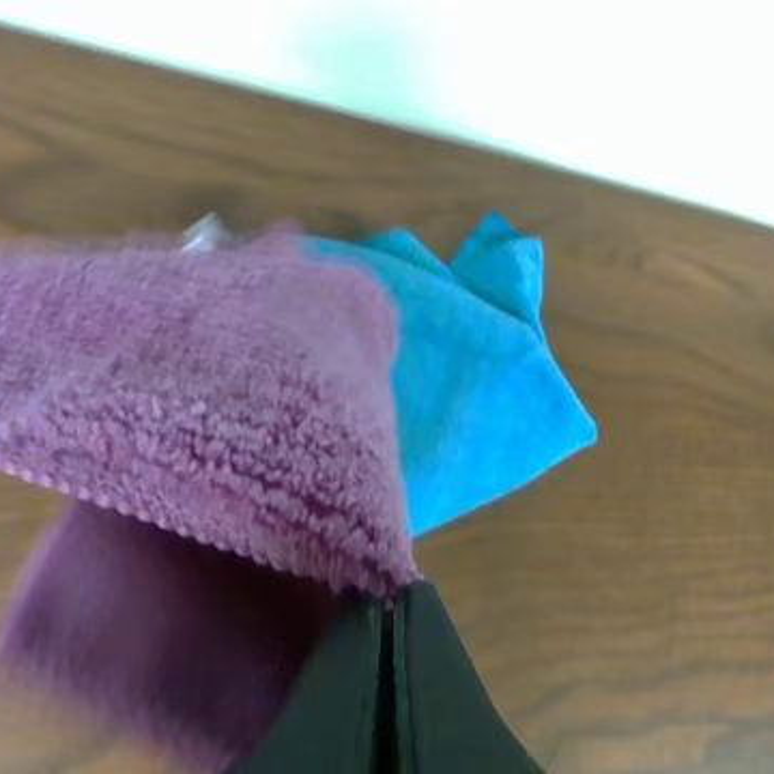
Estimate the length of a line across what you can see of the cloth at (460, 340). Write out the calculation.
Physical size ≈ 13.7 cm
Edges: (428, 249), (512, 488)
Size in pixels = √((512 − 428)² + (488 − 249)²) = 253 px
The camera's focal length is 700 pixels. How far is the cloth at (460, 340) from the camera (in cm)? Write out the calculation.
Distance from the camera = focal length × physical size ÷ size in pixels = 700 × 13.7 ÷ 253 = 37.9 cm
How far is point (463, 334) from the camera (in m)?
0.355
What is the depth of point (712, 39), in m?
0.375
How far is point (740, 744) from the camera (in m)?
0.389
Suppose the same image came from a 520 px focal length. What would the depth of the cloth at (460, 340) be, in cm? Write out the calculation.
Distance from the camera = focal length × physical size ÷ size in pixels = 520 × 13.7 ÷ 253 = 28.2 cm
